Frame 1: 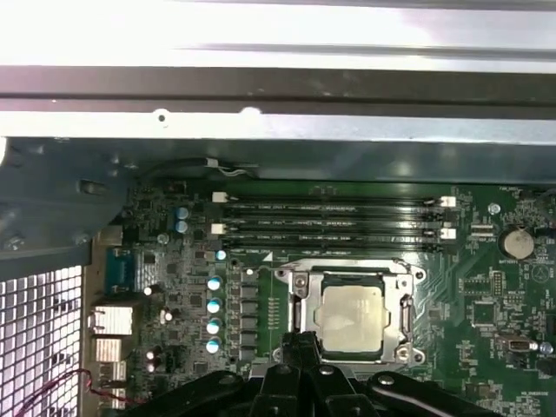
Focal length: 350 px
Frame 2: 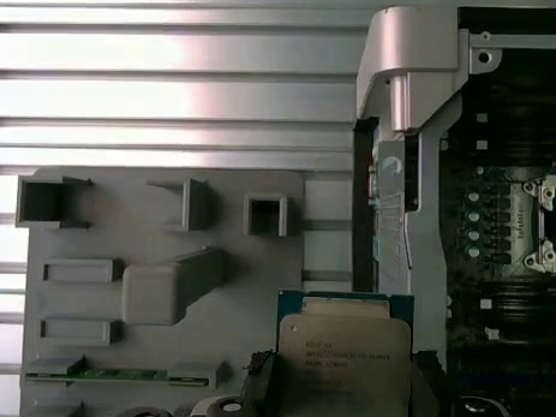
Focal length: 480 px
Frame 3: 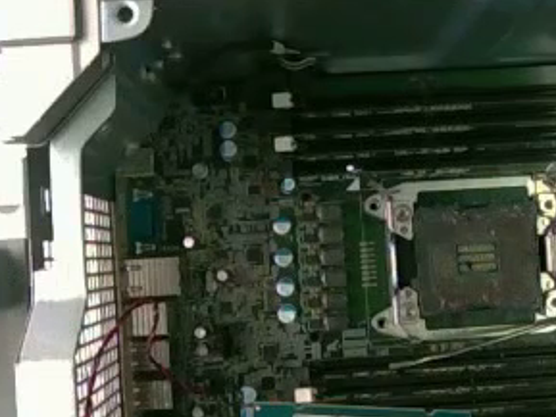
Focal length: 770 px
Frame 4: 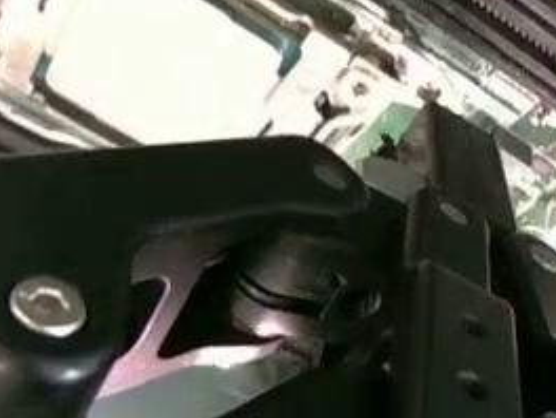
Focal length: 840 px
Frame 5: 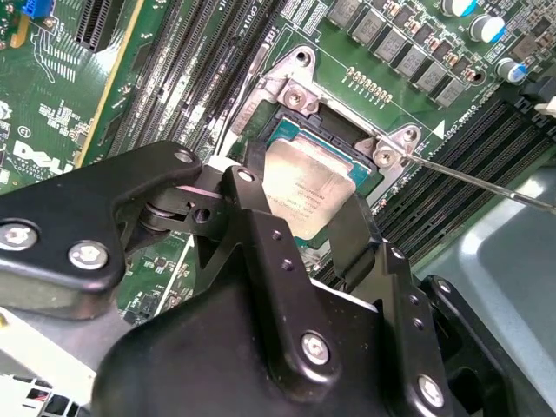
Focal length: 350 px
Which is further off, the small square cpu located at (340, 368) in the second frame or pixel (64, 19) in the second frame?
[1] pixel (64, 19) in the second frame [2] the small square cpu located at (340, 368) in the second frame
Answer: [1] pixel (64, 19) in the second frame
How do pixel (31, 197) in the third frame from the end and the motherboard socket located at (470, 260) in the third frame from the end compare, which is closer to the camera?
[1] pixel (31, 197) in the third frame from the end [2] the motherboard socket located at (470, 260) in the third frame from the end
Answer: [1] pixel (31, 197) in the third frame from the end
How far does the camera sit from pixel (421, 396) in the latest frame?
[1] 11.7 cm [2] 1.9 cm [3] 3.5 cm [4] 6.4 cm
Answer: [4] 6.4 cm
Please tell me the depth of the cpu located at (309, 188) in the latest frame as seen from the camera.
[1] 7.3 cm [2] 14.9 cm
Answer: [2] 14.9 cm
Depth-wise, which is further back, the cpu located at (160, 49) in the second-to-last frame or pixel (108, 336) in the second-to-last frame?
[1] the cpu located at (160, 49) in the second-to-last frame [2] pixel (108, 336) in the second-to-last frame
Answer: [1] the cpu located at (160, 49) in the second-to-last frame
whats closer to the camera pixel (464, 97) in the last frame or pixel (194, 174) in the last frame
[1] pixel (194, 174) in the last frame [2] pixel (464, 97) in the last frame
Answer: [1] pixel (194, 174) in the last frame
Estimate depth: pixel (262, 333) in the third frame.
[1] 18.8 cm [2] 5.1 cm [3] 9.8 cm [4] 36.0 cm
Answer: [4] 36.0 cm
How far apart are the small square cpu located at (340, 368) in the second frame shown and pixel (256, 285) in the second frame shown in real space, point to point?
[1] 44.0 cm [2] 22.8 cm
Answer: [2] 22.8 cm
